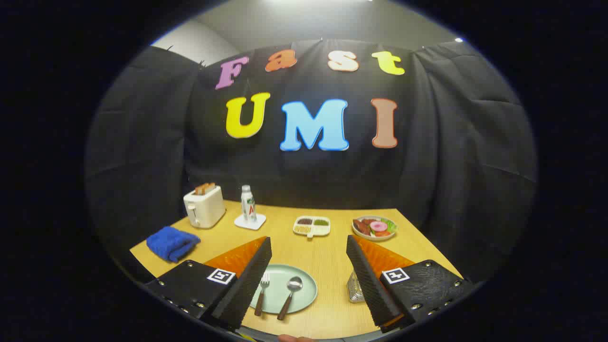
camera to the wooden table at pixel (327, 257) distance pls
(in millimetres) about 443 mm
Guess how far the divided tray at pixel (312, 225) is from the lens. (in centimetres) about 63.9 cm
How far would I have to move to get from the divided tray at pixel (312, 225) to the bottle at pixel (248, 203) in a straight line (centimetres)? about 29.1 cm
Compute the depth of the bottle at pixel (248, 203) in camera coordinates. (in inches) about 24.1 in
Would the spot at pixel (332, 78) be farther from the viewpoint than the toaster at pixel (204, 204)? yes
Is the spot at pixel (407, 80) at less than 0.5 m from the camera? no
